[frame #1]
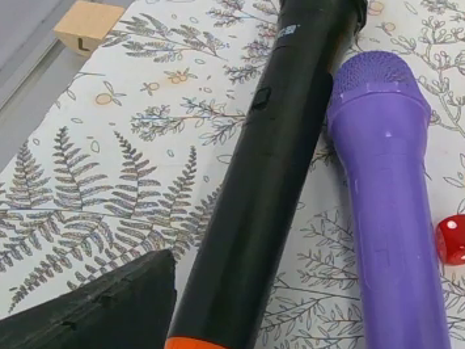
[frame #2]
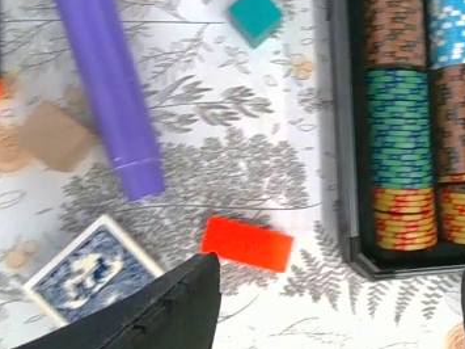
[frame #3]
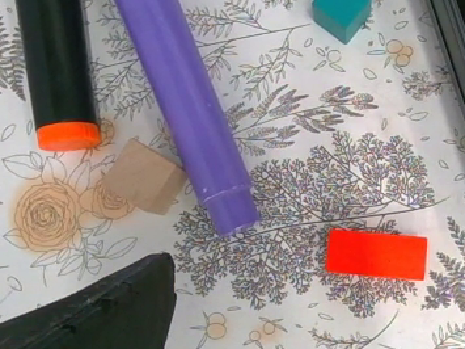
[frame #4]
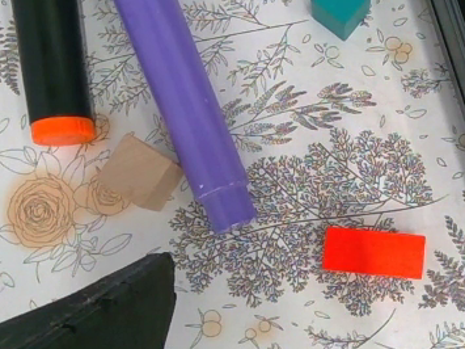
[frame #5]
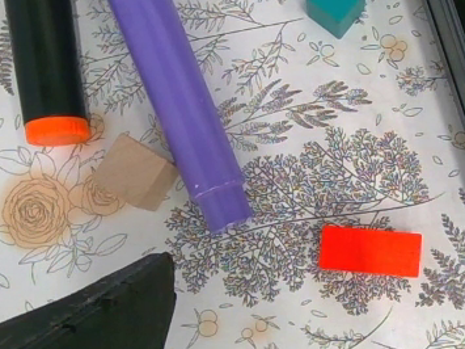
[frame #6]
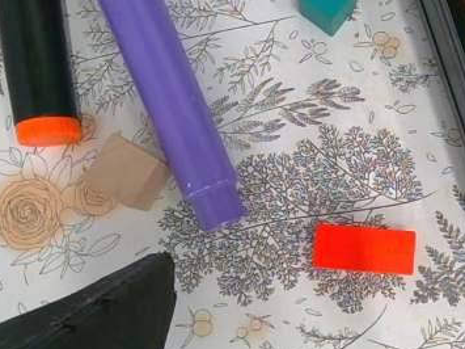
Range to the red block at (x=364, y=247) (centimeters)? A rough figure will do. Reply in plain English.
In this image, the depth of the red block at (x=364, y=247) is roughly 30cm.

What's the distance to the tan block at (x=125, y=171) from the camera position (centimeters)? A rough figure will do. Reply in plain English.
From the viewpoint of this photo, the tan block at (x=125, y=171) is 31cm away.

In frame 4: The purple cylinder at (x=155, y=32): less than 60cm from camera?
yes

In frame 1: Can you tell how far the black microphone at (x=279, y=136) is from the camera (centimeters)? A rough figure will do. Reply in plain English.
The z-distance from the camera to the black microphone at (x=279, y=136) is 26cm.

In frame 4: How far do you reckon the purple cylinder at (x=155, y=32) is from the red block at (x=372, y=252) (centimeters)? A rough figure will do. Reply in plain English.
As the crow flies, the purple cylinder at (x=155, y=32) to the red block at (x=372, y=252) is 17cm.

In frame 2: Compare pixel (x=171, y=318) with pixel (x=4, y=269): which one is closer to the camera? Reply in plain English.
Of pixel (x=171, y=318) and pixel (x=4, y=269), the lower depth value goes to pixel (x=171, y=318).

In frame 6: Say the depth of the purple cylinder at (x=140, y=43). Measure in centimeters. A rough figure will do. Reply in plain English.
The depth of the purple cylinder at (x=140, y=43) is 32cm.

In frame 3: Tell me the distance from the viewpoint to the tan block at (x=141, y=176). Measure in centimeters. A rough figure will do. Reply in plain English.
The camera is separated from the tan block at (x=141, y=176) by 32cm.

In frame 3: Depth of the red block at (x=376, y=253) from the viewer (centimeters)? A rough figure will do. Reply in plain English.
In camera coordinates, the red block at (x=376, y=253) has a depth of 30cm.

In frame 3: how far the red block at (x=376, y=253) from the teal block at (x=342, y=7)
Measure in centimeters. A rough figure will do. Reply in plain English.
The real-world distance between the red block at (x=376, y=253) and the teal block at (x=342, y=7) is approximately 14cm.

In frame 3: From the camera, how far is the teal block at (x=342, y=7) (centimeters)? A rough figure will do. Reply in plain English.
From the lens, the teal block at (x=342, y=7) is about 31cm away.

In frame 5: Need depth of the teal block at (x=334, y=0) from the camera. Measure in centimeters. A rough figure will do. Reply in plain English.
The camera is separated from the teal block at (x=334, y=0) by 31cm.

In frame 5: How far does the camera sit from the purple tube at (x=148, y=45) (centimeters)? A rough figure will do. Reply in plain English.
The camera sees the purple tube at (x=148, y=45) at a depth of 32cm.

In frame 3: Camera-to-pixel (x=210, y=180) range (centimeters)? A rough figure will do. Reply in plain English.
By my estimate, pixel (x=210, y=180) is 31cm from the camera.

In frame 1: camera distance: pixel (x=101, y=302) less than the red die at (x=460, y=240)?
yes

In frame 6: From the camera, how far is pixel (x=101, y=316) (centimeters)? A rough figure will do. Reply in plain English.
From where the picture was taken, pixel (x=101, y=316) is about 11cm away.

